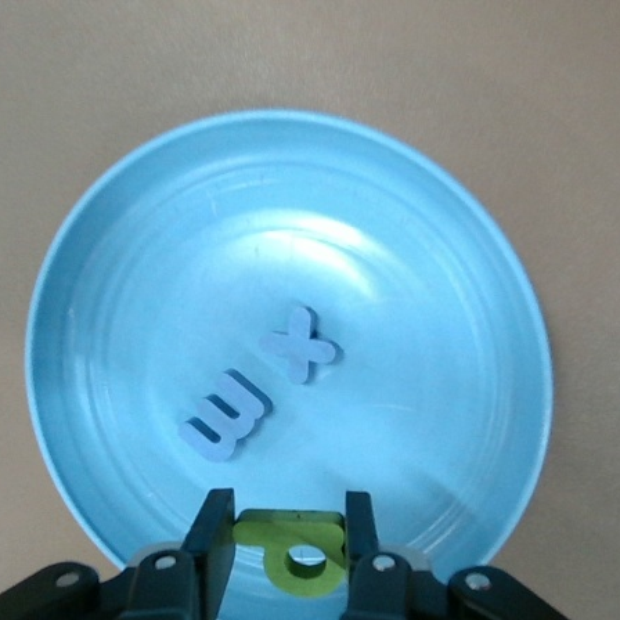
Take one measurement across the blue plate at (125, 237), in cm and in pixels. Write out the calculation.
Actual size ≈ 19.2 cm
Edges: (27, 329), (550, 355)
Size in pixels = √((550 - 27)² + (355 - 329)²) = 524 px
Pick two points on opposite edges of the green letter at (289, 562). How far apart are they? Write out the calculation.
Actual size ≈ 2.4 cm
Edges: (289, 592), (291, 510)
Size in pixels = √((291 - 289)² + (592 - 510)²) = 82 px
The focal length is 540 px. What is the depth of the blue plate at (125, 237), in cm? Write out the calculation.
Distance from the camera = focal length · actual size / size in pixels = 540 · 19.2 / 524 = 19.8 cm
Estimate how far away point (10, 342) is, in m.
0.241
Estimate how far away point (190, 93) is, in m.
0.208
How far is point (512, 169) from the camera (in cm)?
19.1
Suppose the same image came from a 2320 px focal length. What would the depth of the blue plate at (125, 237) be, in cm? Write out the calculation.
Distance from the camera = focal length · actual size / size in pixels = 2320 · 19.2 / 524 = 85.0 cm
